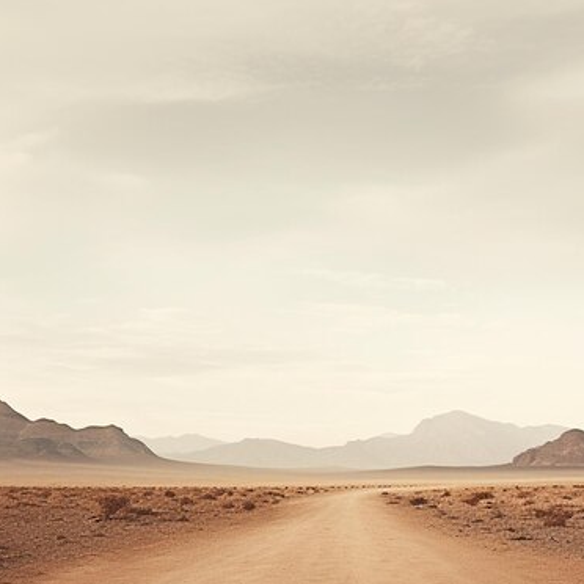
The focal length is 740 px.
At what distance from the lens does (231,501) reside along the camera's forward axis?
150 ft

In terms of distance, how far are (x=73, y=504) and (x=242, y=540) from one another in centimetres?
1853

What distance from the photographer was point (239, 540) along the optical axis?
68.7ft

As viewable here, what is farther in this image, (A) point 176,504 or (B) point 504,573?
(A) point 176,504

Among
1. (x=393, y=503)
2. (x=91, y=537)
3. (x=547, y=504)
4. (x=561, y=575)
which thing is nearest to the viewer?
(x=561, y=575)

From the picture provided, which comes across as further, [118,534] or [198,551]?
[118,534]

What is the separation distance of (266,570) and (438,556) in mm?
4035

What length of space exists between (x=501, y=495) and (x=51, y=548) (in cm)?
3699

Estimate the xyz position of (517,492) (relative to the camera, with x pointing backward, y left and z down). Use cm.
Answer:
(-5026, -1541, 1382)

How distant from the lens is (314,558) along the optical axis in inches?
618

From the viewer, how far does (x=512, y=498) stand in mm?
42587

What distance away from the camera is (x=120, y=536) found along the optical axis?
21.8 m

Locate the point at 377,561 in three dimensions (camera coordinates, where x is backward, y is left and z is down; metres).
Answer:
(-14.89, -1.74, 5.51)

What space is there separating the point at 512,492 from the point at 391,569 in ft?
139

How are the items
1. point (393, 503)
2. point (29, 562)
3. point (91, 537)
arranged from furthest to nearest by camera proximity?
1. point (393, 503)
2. point (91, 537)
3. point (29, 562)

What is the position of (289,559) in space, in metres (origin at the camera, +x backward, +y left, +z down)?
(-15.59, 0.05, 5.75)

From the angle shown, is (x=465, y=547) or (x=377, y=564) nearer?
(x=377, y=564)

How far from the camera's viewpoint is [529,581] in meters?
12.2

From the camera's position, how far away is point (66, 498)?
43788 millimetres

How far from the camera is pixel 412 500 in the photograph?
47.5 meters

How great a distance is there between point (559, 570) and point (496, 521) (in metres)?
12.1

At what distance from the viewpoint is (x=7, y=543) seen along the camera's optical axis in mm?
18833

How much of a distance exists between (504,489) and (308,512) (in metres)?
32.6
